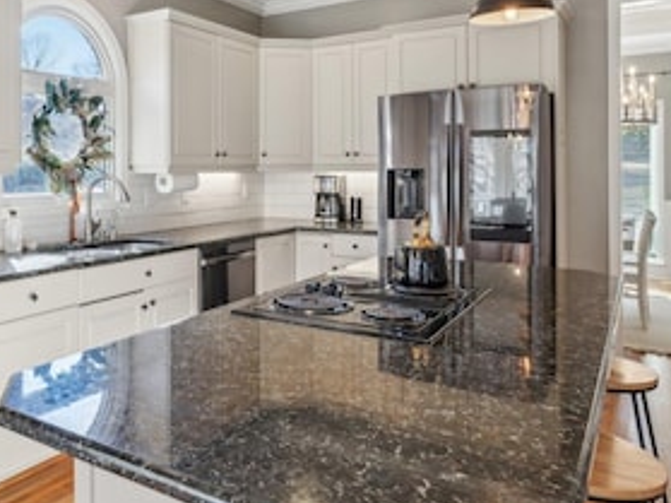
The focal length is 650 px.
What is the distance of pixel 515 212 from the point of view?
416 centimetres

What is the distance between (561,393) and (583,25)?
367 centimetres

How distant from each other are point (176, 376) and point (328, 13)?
444cm

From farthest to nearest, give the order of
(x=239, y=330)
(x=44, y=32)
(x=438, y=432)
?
(x=44, y=32), (x=239, y=330), (x=438, y=432)

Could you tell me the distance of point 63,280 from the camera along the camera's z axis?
2.79 meters

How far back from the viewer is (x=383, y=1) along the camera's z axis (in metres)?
5.01

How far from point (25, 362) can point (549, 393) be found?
2.10 metres

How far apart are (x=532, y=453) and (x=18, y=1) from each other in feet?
9.25

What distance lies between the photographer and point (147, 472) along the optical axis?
0.96 meters

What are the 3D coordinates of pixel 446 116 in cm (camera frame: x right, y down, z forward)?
(65, -86, 426)

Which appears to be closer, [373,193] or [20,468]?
[20,468]

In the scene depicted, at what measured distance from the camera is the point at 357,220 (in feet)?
17.7

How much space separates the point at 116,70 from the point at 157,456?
336 cm

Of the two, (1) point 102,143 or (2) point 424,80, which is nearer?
(1) point 102,143

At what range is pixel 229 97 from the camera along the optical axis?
14.8ft

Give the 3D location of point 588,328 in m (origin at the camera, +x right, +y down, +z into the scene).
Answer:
(0.63, 0.19, 1.95)

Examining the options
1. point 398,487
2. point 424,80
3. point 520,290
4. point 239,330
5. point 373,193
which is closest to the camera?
point 398,487

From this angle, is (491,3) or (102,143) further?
(102,143)

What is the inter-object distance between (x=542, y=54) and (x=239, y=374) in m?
3.47

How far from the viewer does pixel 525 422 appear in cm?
124

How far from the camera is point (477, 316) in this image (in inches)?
79.9

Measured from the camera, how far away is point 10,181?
3176mm

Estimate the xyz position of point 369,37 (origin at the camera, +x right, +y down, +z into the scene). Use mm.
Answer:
(222, -1560, 4731)
